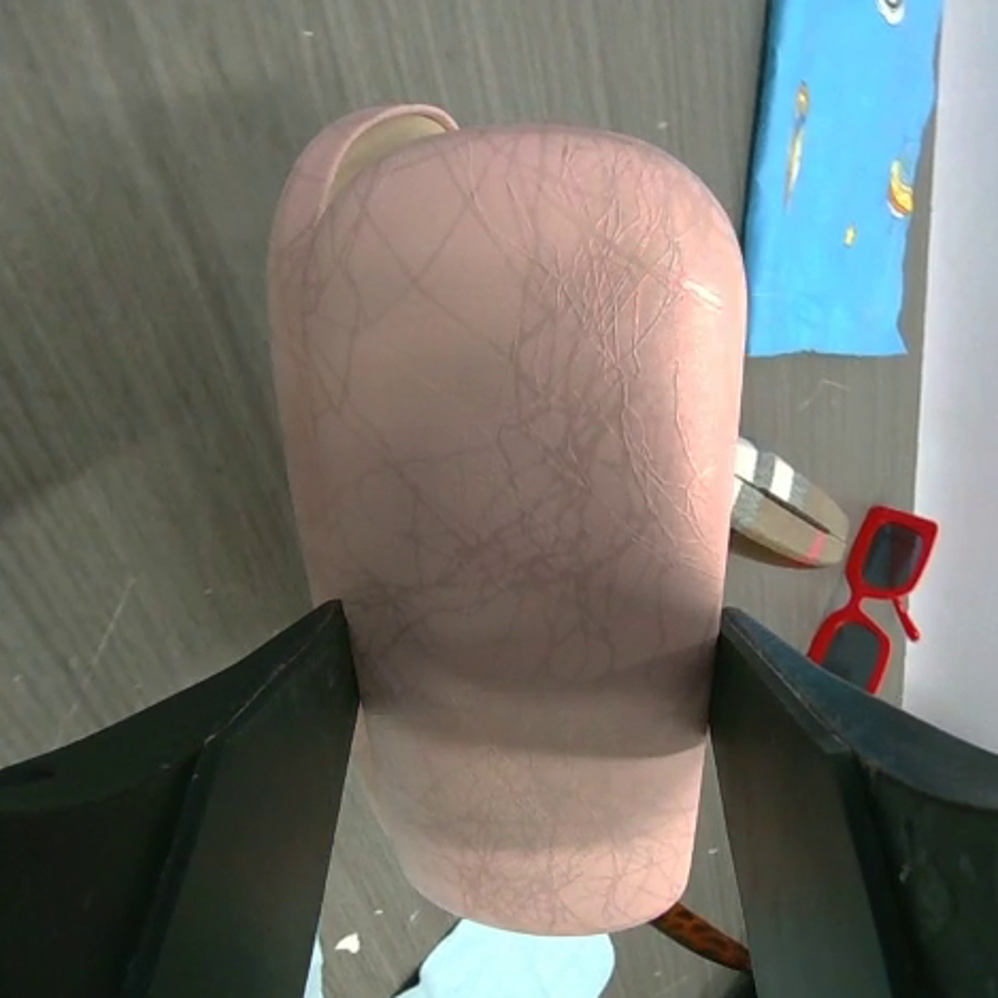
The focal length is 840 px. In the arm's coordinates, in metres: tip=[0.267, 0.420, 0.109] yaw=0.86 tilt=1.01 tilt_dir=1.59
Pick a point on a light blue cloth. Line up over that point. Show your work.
Light blue cloth: at (486, 973)
Going straight down, the gripper lands at: (531, 620)
Error right in the image ≈ 0.085 m (measured parallel to the ground, though from here the point appears left of the landing spot)
Error up in the image ≈ -0.205 m
Image right, in the arm's axes = (cos(yaw), sin(yaw)) = (cos(0.86), sin(0.86)) = (0.652, 0.758)
Image up, in the arm's axes = (-sin(yaw), cos(yaw)) = (-0.758, 0.652)
Move = error right · image right + error up · image up = 0.085 · (0.652, 0.758) + (-0.205) · (-0.758, 0.652) = (0.211, -0.069) m
New position = tip + move = (0.267, 0.420) + (0.211, -0.069) = (0.478, 0.351) m
Distance to move = √(0.211² + (-0.069)²) = 0.222 m
Lined up before the move (within 0.02 m)? 0.222 ≥ 0.02, so no
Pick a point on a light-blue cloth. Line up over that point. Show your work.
Light-blue cloth: at (822, 245)
Going straight down, the gripper lands at: (531, 620)
Error right in the image ≈ 0.305 m
Error up in the image ≈ 0.075 m
Image right, in the arm's axes = (cos(yaw), sin(yaw)) = (cos(0.86), sin(0.86)) = (0.652, 0.758)
Image up, in the arm's axes = (-sin(yaw), cos(yaw)) = (-0.758, 0.652)
Move = error right · image right + error up · image up = 0.305 · (0.652, 0.758) + 0.075 · (-0.758, 0.652) = (0.142, 0.280) m
New position = tip + move = (0.267, 0.420) + (0.142, 0.280) = (0.409, 0.700) m
Distance to move = √(0.142² + 0.280²) = 0.314 m
Lined up before the move (within 0.02 m)? 0.314 ≥ 0.02, so no
